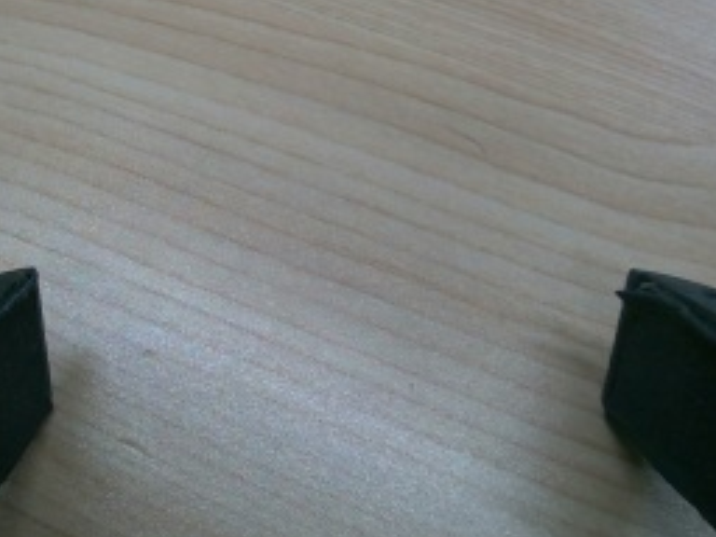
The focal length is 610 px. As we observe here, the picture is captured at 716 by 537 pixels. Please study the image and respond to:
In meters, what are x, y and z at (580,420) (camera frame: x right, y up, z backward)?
(0.035, -0.024, -0.103)

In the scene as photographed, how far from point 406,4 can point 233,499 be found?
0.364 feet

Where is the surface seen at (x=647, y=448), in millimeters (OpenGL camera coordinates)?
(37, -23, -85)

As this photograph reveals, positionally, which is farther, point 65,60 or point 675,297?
point 65,60

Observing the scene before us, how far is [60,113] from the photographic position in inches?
4.58

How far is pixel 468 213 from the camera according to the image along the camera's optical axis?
117 millimetres

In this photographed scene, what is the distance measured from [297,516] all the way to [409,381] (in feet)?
0.090

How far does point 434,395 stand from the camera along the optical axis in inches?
4.01

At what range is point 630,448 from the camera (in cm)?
10.2

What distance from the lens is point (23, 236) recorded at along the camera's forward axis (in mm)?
104

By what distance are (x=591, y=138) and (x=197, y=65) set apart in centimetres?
8.2

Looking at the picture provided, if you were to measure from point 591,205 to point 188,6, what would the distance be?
0.312 feet

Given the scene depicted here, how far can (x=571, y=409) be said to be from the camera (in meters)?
0.104

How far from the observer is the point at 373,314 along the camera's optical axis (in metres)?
0.106

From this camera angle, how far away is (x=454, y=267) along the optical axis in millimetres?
112

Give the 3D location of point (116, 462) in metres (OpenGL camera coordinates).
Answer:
(-0.037, -0.030, -0.090)

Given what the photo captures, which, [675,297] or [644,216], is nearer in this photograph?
[675,297]

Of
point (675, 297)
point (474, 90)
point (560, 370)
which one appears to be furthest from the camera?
point (474, 90)

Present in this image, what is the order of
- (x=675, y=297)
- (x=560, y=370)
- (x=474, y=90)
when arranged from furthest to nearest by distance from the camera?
(x=474, y=90) > (x=560, y=370) > (x=675, y=297)

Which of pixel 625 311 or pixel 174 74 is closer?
pixel 625 311

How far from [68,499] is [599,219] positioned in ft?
0.341

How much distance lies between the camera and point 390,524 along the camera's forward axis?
93mm
